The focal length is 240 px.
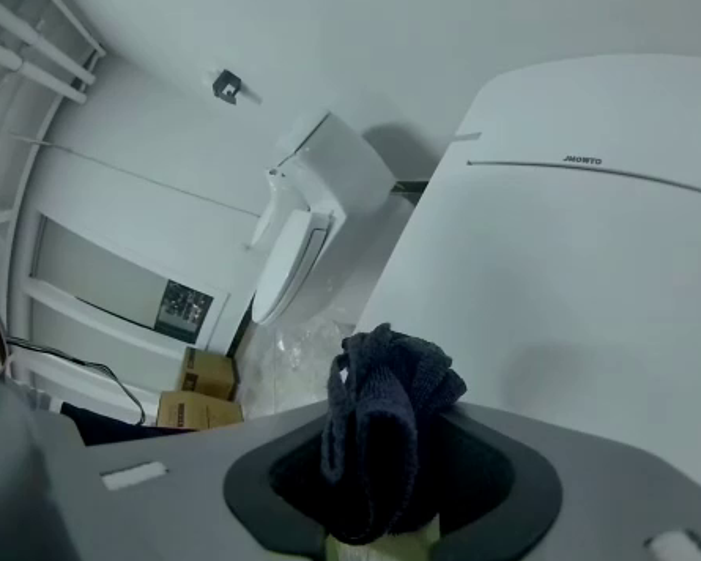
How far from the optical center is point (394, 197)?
79.5 centimetres

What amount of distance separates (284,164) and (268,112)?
2.347ft

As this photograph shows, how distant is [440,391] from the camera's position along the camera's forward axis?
0.278 ft

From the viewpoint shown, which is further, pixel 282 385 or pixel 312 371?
pixel 282 385

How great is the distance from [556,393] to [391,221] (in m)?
0.774

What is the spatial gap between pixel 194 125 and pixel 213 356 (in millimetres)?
2338

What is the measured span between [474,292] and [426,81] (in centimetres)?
57.7

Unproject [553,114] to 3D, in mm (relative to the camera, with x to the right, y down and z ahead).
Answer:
(208, -182, 164)

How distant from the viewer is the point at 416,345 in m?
0.093

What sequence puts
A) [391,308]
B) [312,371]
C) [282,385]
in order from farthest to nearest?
1. [282,385]
2. [312,371]
3. [391,308]

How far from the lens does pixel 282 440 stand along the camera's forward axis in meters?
0.067

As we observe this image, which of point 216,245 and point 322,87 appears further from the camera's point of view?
point 216,245

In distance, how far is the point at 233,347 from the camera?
8.893ft

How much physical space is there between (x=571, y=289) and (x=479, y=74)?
500 millimetres

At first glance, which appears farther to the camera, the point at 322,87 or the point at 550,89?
the point at 322,87

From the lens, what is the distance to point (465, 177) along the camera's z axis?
9.63 inches

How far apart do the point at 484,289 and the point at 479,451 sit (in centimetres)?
15.3

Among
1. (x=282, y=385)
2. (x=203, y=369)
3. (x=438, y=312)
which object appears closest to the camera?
(x=438, y=312)

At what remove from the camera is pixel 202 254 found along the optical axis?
2.196 meters

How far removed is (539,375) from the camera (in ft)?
0.406

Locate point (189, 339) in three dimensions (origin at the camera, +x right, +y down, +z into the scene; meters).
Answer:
(-1.886, 0.672, 2.564)

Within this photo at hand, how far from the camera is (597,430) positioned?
80 mm

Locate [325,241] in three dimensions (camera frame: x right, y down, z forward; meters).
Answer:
(-0.079, -0.118, 0.733)
